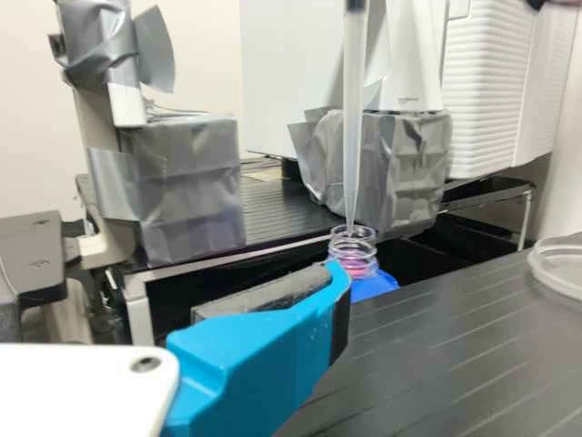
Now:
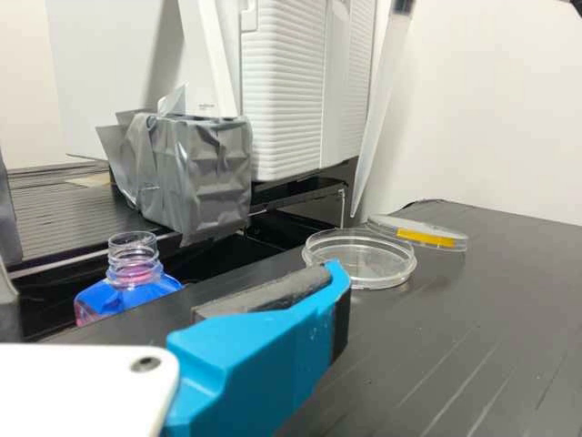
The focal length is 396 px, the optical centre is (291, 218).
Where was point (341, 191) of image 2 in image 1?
[527, 193]
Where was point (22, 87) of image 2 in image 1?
[200, 91]
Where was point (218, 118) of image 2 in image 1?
[421, 112]
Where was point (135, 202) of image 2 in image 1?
[320, 197]
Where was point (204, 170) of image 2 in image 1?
[403, 166]
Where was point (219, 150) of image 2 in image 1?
[420, 145]
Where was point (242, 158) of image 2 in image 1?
[439, 154]
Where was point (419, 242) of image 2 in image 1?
out of view
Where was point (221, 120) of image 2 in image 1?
[425, 114]
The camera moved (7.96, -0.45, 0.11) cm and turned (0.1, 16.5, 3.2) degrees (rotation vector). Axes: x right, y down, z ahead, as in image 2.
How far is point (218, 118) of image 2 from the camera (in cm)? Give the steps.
Match in image 1: (421, 112)
Lens distortion: small
Without the rotation = (421, 112) rotated by (-0.1, -16.5, -3.2) degrees = (297, 114)
Shift in x = 297 - 218 = 79 px
Pixels from centre = 297 - 291 = 6 px
Depth = (focal length * move right - pixels from centre * move ahead) / shift = (396 * 7.96 - 6 * 0.11) / 79 = (3152.16 - 0.66) / 79 = 3151.5 / 79 = 39.9 cm
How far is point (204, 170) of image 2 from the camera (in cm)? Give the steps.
Match in image 1: (403, 166)
Lens distortion: small
Without the rotation = (403, 166) rotated by (-0.1, -16.5, -3.2) degrees = (283, 166)
Shift in x = 283 - 204 = 79 px
Pixels from centre = 283 - 291 = -8 px
Depth = (focal length * move right - pixels from centre * move ahead) / shift = (396 * 7.96 - (-8) * 0.11) / 79 = (3152.16 - (-0.88)) / 79 = 3153.04 / 79 = 39.9 cm
